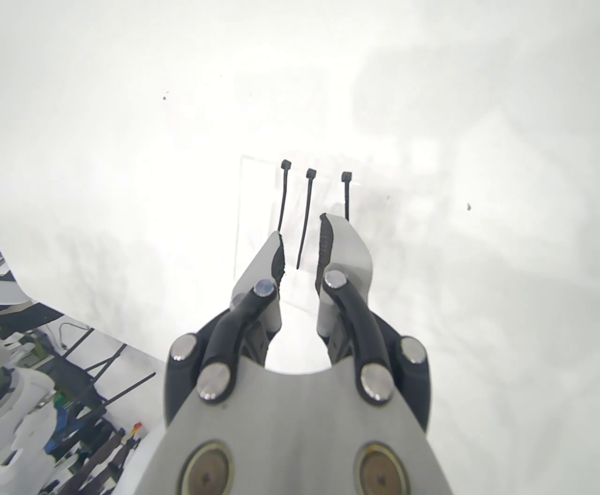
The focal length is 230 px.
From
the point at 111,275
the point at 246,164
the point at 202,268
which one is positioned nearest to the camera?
the point at 246,164

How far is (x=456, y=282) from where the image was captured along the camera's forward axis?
0.146 m

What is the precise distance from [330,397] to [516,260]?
0.145 metres

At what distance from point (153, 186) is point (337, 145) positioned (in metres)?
0.194

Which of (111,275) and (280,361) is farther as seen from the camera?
(111,275)

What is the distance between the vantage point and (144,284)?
0.284 m

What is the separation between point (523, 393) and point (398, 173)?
18.8 centimetres

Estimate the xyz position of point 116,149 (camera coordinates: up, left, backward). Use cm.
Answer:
(9.0, 19.5, -21.6)

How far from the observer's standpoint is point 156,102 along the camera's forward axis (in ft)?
0.586

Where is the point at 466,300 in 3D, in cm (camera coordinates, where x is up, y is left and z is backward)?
(-4.5, -11.4, -14.8)

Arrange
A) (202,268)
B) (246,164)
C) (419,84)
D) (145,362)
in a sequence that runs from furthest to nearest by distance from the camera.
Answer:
(145,362) → (202,268) → (246,164) → (419,84)

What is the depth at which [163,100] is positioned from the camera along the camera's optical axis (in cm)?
17.5

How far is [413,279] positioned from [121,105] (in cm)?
29.7

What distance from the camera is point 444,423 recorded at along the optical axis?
187 mm

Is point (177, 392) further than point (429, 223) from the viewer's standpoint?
No

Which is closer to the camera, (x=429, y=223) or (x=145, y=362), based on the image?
(x=429, y=223)

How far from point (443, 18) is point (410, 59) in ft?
0.064

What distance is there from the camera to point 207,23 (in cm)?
14.2

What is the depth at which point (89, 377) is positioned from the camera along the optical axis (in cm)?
153.8

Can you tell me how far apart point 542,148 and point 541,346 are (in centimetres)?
12.9

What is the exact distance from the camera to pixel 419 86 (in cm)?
11.6

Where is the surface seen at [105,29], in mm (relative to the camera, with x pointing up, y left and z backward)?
(172, 166, -172)

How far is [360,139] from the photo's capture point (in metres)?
0.136
